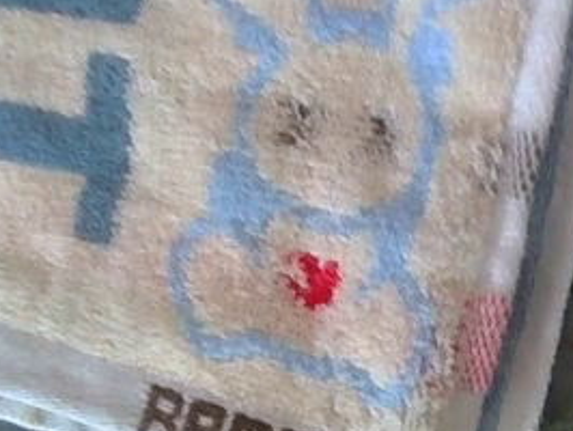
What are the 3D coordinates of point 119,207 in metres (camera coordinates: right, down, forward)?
(-0.029, -0.001, 0.158)

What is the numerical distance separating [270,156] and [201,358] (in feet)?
0.12

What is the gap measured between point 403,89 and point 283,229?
3.1 centimetres

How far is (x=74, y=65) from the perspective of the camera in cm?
16.0

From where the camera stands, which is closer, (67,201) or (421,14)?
(421,14)

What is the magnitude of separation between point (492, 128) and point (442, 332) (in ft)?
0.11

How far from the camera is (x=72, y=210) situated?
6.40 inches

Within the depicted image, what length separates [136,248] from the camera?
15.7cm

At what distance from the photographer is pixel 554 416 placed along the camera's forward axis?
0.429 feet

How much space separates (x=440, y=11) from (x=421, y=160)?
0.02 meters

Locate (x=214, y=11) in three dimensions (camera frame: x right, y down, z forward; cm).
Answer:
(-1.2, -3.4, 14.6)

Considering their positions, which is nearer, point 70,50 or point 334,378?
point 334,378

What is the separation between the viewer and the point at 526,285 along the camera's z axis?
12.9 centimetres

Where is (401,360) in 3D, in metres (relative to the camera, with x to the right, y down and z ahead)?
(0.018, 0.023, 0.133)

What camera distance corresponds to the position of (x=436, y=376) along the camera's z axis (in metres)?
0.13

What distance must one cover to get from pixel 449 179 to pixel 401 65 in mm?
20

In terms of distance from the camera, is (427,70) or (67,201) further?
(67,201)

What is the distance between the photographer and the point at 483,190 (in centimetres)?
12.6

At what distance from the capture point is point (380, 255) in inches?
5.27

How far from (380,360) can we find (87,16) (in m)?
0.08

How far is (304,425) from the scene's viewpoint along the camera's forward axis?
0.14 m
